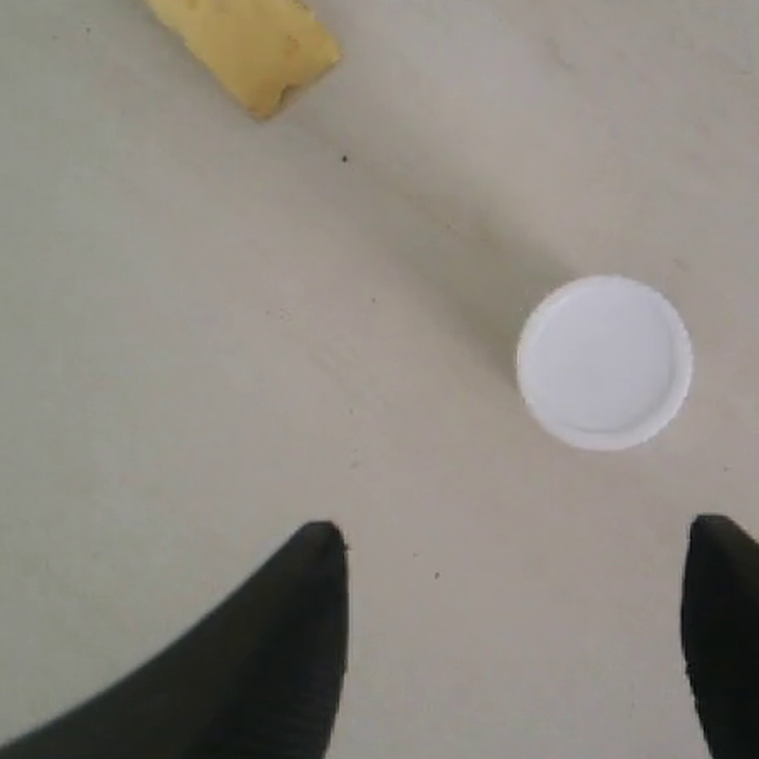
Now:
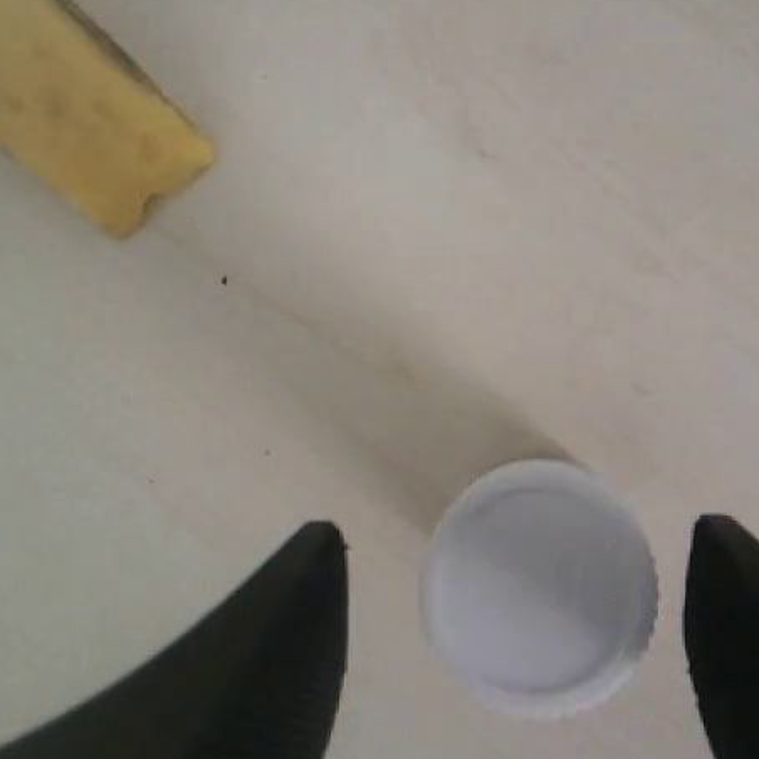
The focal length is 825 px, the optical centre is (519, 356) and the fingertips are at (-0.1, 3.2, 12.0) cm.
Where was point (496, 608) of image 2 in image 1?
[569, 374]
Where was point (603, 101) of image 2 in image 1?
[663, 23]
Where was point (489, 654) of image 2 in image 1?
[563, 405]
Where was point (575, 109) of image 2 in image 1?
[639, 29]
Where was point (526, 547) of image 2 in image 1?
[593, 333]
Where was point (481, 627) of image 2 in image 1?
[557, 387]
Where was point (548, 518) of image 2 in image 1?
[610, 312]
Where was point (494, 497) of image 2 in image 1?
[566, 304]
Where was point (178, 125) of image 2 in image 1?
[314, 27]
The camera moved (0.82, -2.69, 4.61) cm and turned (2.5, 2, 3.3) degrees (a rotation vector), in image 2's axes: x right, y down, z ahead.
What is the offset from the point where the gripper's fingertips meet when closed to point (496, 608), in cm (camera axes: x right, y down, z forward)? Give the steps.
Same point in image 1: (569, 374)
Lens distortion: small
Corrected for the turn = (569, 374) rotated by (-2.5, -2, -3.3) degrees = (542, 408)
Parallax in y = 408 - 608 = -200 px
Pixels from centre = 408 - 356 = 52 px
Depth = (focal length * move down - pixels from centre * move ahead) / parallax = (825 * (-2.69) - 52 * 4.61) / (-200) = (-2219.25 - 239.72) / (-200) = -2458.97 / (-200) = 12.3 cm
Right of the camera = (x - centre x) * depth / focal length = (496 - 519) * 12.3 / 825 = -0.3 cm
Down from the camera = (y - centre y) * depth / focal length = (608 - 356) * 12.3 / 825 = 3.8 cm
From the fingertips = (right, down, depth) - fingertips = (-0.3, 3.8, 12.3) - (-0.1, 3.2, 12.0) = (-0.2, 0.6, 0.3) cm
Is that point where the fingertips would close? yes
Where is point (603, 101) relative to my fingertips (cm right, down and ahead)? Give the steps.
Same point in image 1: (663, 23)
Lens distortion: small
Corrected for the turn = (663, 23) rotated by (-2.5, -2, -3.3) degrees = (613, 59)
Parallax in y = 59 - 101 = -42 px
Pixels from centre = 59 - 356 = -297 px
Depth = (focal length * move down - pixels from centre * move ahead) / parallax = (825 * (-2.69) - (-297) * 4.61) / (-42) = (-2219.25 - (-1369.17)) / (-42) = -850.08 / (-42) = 20.2 cm
Right of the camera = (x - centre x) * depth / focal length = (603 - 519) * 20.2 / 825 = 2.1 cm
Down from the camera = (y - centre y) * depth / focal length = (101 - 356) * 20.2 / 825 = -6.2 cm
From the fingertips = (right, down, depth) - fingertips = (2.1, -6.2, 20.2) - (-0.1, 3.2, 12.0) = (2.2, -9.4, 8.2) cm
Is that point where the fingertips would close? no
